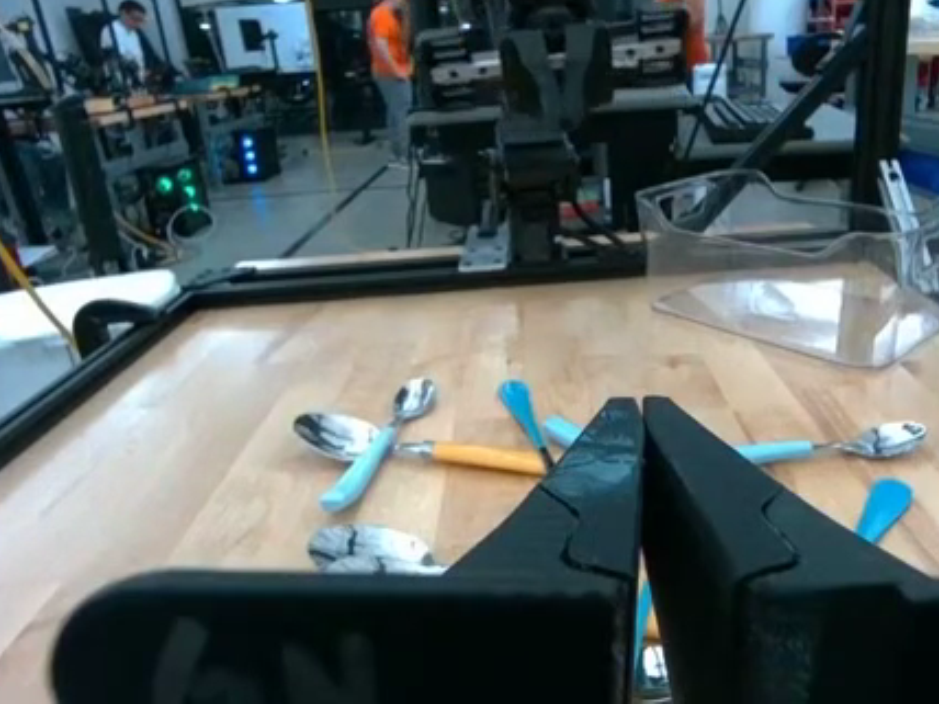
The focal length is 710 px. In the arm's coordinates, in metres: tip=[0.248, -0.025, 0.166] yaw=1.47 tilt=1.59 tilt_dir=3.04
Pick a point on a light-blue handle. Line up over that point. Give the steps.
Light-blue handle: pixel (336, 498)
Going straight down, the gripper lands: below the picture
Gap right in the picture ≈ -0.153 m
Gap up in the picture ≈ 0.247 m
Picture right, in the arm's axes = (cos(yaw), sin(yaw)) = (cos(1.47), sin(1.47)) = (0.101, 0.995)
Picture up, in the arm's axes = (-sin(yaw), cos(yaw)) = (-0.995, 0.101)
Move = gap right * picture right + gap up * picture up = -0.153 * (0.101, 0.995) + 0.247 * (-0.995, 0.101) = (-0.261, -0.127) m
Target = tip + move = (0.248, -0.025) + (-0.261, -0.127) = (-0.013, -0.152) m
Distance to move = sqrt((-0.261)^2 + (-0.127)^2) = 0.290 m
Lined up already (within 0.02 m)? 0.290 >= 0.02, so no
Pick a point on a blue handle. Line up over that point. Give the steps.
Blue handle: pixel (887, 498)
Going straight down, the gripper lands: below the picture
Gap right in the picture ≈ 0.150 m
Gap up in the picture ≈ 0.232 m
Picture right, in the arm's axes = (cos(yaw), sin(yaw)) = (cos(1.47), sin(1.47)) = (0.101, 0.995)
Picture up, in the arm's axes = (-sin(yaw), cos(yaw)) = (-0.995, 0.101)
Move = gap right * picture right + gap up * picture up = 0.150 * (0.101, 0.995) + 0.232 * (-0.995, 0.101) = (-0.216, 0.173) m
Target = tip + move = (0.248, -0.025) + (-0.216, 0.173) = (0.032, 0.148) m
Distance to move = sqrt((-0.216)^2 + 0.173^2) = 0.277 m
Lined up already (within 0.02 m)? 0.277 >= 0.02, so no
